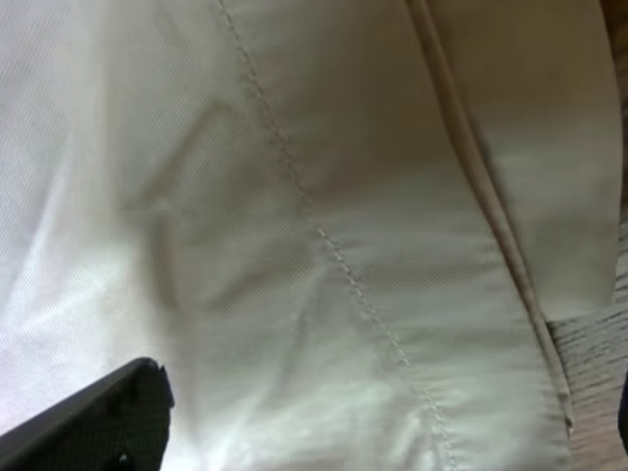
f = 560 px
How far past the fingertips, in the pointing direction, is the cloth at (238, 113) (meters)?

about 0.026 meters

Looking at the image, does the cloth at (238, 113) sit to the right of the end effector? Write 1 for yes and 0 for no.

0

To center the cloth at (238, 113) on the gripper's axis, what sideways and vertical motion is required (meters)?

left by 0.029 meters; up by 0.041 meters

